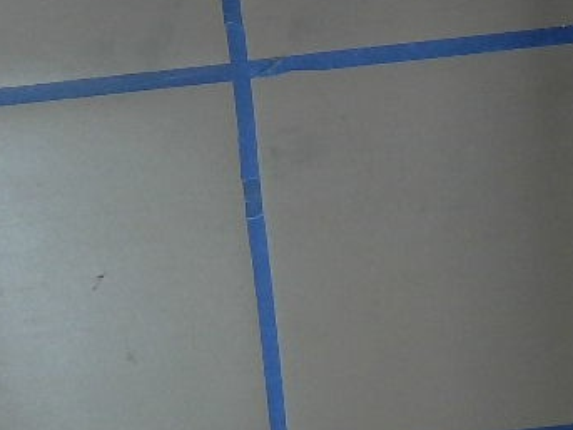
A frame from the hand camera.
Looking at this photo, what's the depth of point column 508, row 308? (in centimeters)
I'd say 46.6 cm.

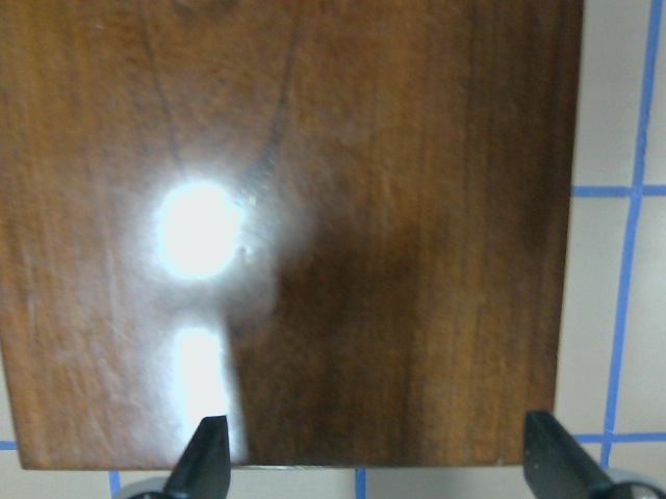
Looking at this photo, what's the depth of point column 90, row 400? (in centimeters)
I'd say 21.6 cm.

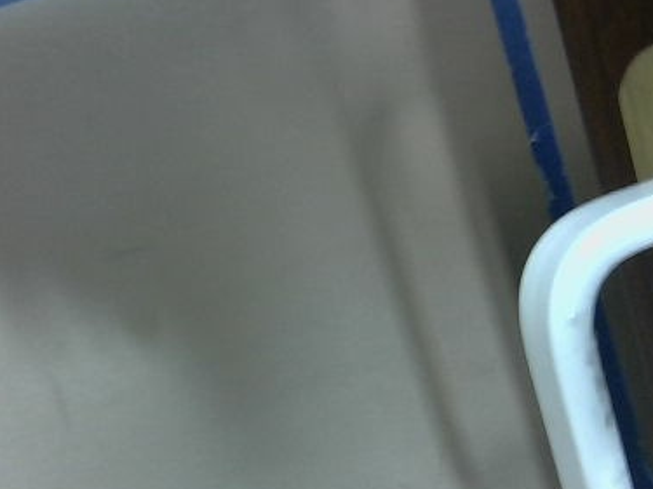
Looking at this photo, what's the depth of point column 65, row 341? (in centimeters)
I'd say 26.6 cm.

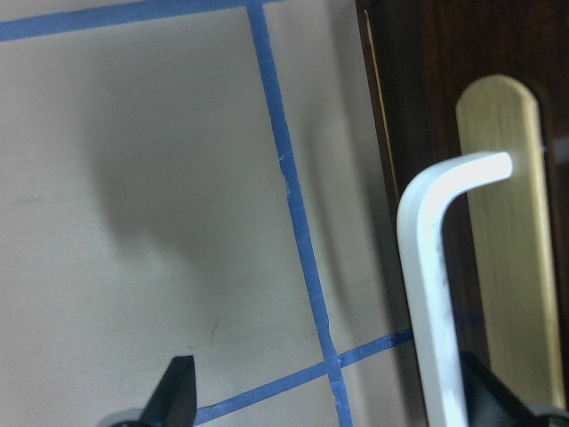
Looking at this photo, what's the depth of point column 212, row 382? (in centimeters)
I'd say 28.1 cm.

